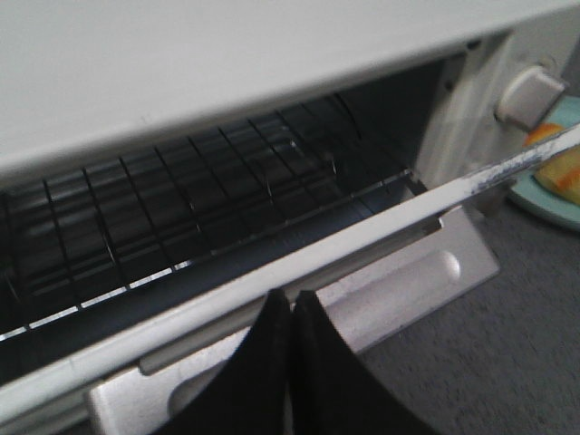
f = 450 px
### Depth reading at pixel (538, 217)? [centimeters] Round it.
37 cm

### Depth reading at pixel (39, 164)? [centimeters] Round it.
12 cm

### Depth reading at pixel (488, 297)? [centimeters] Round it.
32 cm

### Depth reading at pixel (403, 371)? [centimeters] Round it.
28 cm

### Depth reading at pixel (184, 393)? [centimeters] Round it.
17 cm

